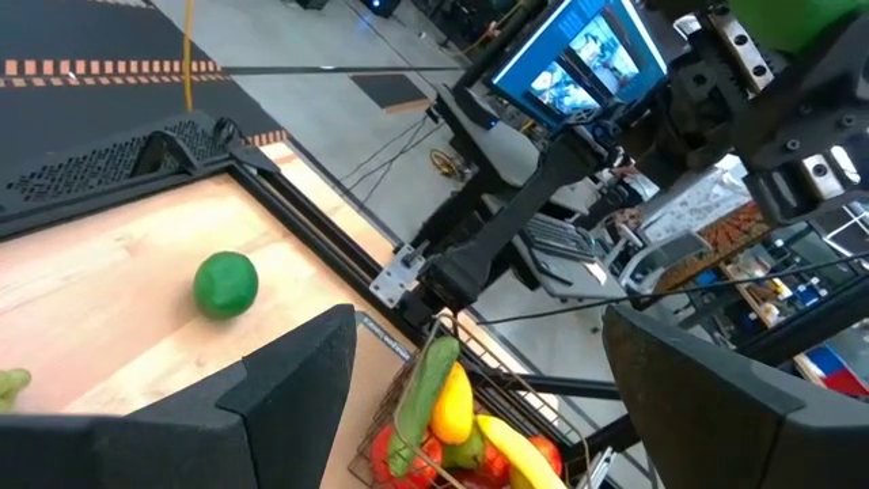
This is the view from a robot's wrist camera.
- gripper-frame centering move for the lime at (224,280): Left by 23.9cm, then down by 13.6cm.
